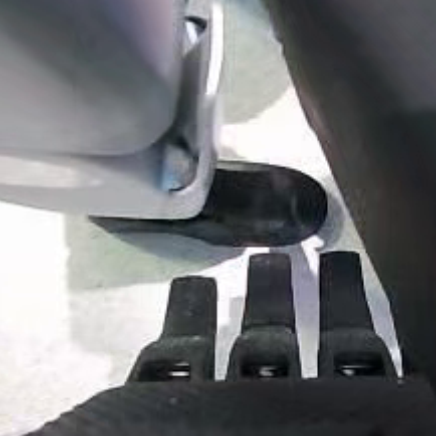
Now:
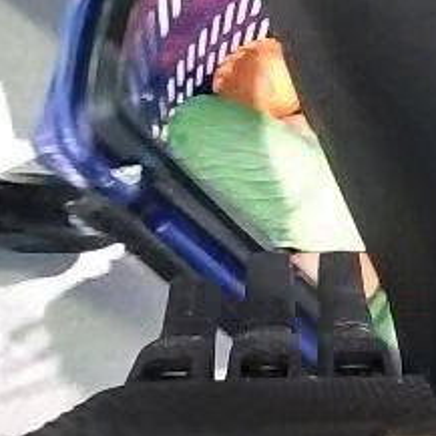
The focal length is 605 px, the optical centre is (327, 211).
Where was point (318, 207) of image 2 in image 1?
out of view
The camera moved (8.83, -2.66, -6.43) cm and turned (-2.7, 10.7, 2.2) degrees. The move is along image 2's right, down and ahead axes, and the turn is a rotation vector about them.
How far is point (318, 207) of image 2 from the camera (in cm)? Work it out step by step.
Same point in image 1: out of view, so can't triangulate
Depth by eye ≈ 45.0 cm
